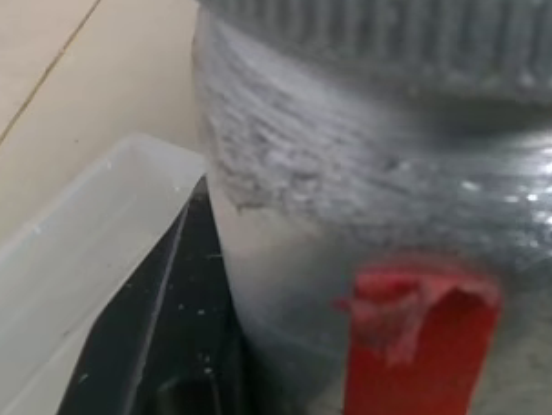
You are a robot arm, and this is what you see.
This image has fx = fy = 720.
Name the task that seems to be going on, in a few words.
Possibly handling a lidded container
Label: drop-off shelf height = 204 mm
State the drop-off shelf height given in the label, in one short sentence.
The drop-off shelf height is 204 mm.
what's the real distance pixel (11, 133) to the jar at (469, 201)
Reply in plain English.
Pixel (11, 133) and the jar at (469, 201) sit about 31.8 cm from each other.
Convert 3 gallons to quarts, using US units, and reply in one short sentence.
Three US gallons equal 12 quarts.
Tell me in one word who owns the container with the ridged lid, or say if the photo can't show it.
Unknown
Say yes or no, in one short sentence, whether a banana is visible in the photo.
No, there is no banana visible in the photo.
